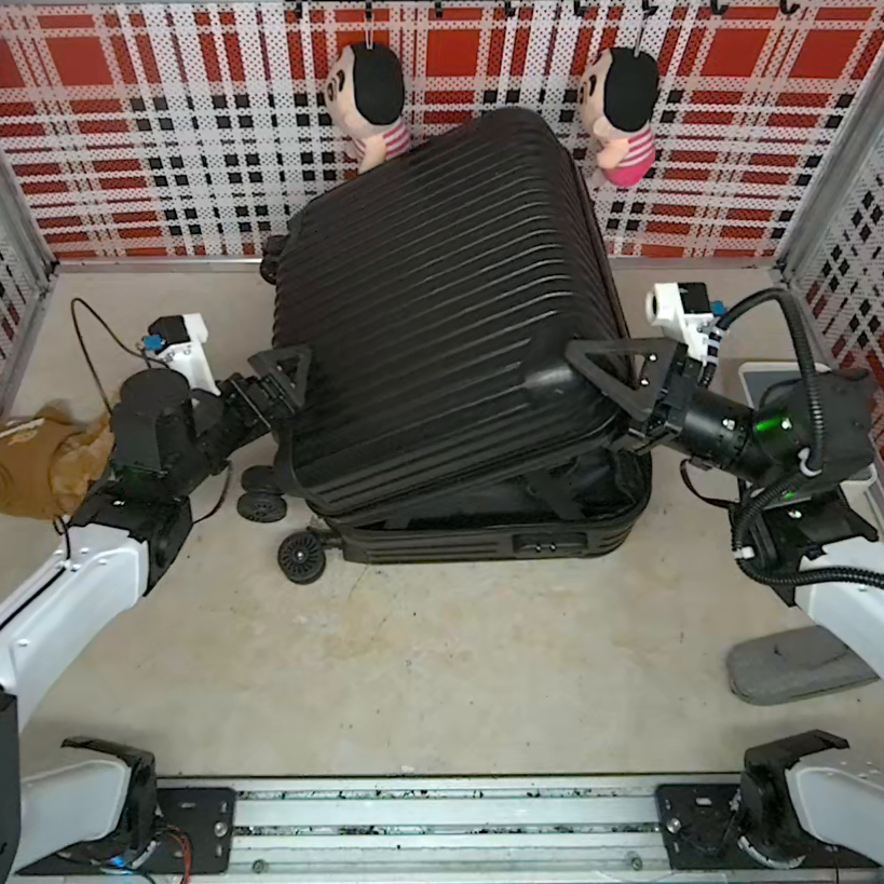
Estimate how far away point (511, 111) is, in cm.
86.2
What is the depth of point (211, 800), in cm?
76.2
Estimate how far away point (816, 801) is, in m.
0.61
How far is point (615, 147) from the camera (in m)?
1.00
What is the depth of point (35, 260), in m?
1.24
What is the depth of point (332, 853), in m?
0.74
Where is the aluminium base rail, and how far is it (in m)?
(285, 872), 0.739 m
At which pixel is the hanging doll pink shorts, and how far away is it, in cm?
(619, 89), 97.3 cm
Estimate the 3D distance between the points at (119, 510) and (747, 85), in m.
0.94
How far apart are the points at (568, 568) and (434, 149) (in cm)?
51.0
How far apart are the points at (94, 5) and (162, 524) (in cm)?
66.2
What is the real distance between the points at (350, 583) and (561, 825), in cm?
31.8
